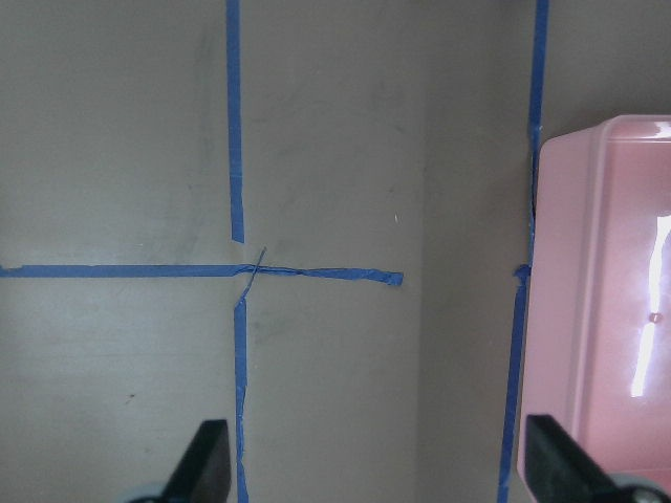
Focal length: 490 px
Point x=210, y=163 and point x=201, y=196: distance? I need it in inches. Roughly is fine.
approx. 1 in

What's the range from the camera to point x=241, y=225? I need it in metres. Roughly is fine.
approx. 0.39 m

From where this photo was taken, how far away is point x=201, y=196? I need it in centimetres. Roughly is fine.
approx. 38 cm

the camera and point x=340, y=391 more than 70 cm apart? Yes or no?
no

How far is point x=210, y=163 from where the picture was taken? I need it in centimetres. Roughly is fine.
approx. 38 cm

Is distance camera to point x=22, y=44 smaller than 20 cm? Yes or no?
no

